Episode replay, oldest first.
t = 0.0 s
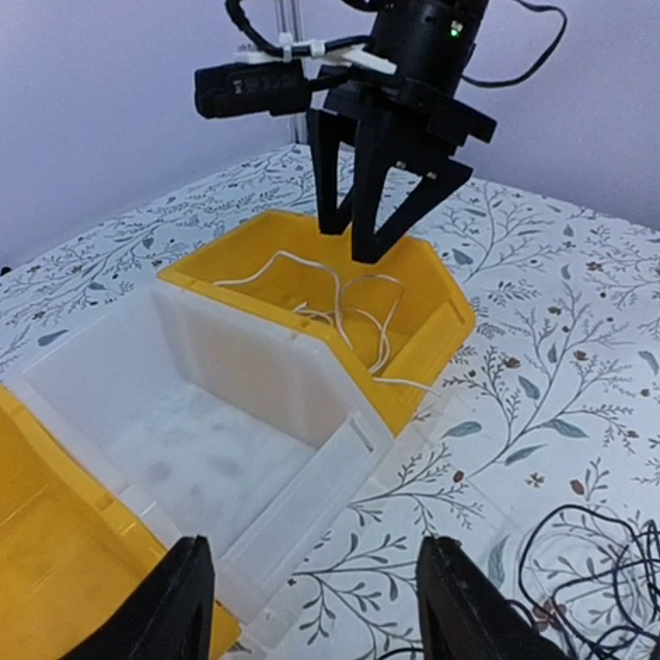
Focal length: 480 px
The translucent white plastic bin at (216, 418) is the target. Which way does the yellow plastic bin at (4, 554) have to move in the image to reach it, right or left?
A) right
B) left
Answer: A
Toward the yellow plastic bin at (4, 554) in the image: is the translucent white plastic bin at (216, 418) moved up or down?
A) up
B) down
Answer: B
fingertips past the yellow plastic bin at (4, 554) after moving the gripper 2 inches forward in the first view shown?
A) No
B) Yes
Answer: A
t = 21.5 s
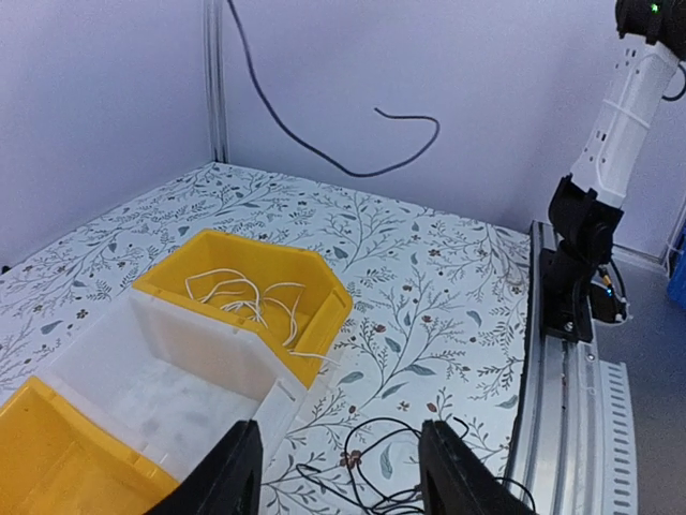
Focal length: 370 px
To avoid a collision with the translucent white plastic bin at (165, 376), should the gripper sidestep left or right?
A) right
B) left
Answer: A
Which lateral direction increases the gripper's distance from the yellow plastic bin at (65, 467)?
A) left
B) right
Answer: B
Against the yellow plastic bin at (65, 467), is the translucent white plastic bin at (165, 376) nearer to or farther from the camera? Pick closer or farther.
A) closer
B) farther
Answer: B
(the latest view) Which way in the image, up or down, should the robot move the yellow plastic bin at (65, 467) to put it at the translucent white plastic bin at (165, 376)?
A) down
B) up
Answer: B
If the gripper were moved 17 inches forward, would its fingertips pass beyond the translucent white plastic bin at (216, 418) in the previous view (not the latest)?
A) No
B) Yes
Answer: B
